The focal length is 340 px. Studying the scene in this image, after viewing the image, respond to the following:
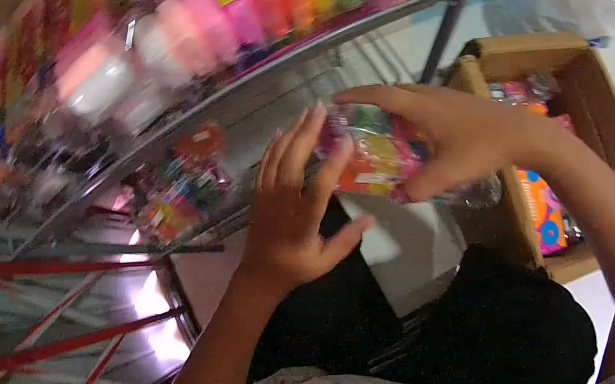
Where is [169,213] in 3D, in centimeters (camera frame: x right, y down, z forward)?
(-18.4, 2.8, 42.1)

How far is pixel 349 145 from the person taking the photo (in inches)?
9.19

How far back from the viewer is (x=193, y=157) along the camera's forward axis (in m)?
0.421

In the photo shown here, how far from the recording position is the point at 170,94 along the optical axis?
0.691 ft

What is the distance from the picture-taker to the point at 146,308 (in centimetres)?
69.9

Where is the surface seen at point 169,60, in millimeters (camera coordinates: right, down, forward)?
(-76, -72, 163)

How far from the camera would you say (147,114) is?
0.721 feet

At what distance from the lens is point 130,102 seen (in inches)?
7.78

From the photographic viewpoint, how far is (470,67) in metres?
0.439

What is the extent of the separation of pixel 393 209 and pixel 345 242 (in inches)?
21.38

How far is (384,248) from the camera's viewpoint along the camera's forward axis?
63.0 cm

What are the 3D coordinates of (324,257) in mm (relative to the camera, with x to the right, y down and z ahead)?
(14, 55, 281)

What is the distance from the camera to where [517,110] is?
0.197 meters
